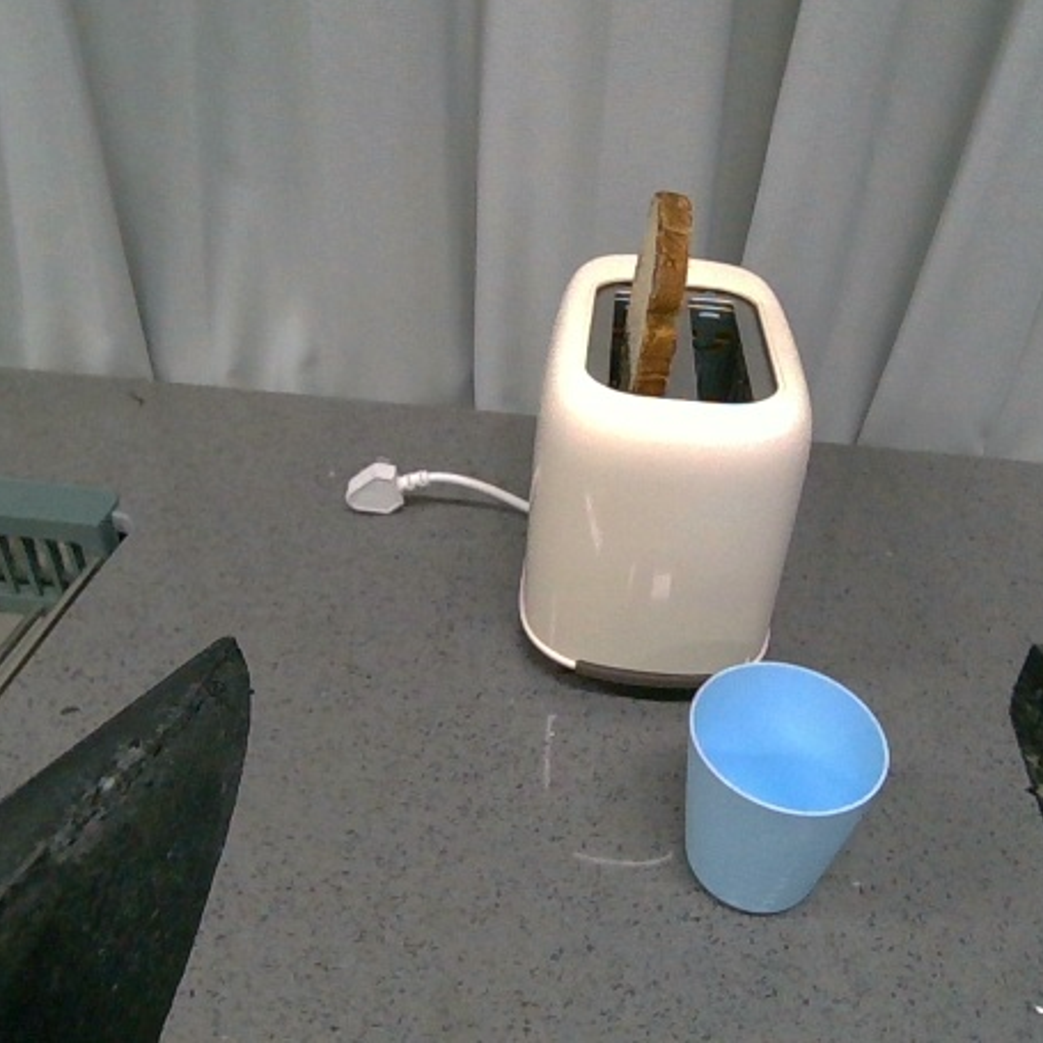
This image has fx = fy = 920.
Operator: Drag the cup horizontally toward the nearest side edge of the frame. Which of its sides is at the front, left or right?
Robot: right
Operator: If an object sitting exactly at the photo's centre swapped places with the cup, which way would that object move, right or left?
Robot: right
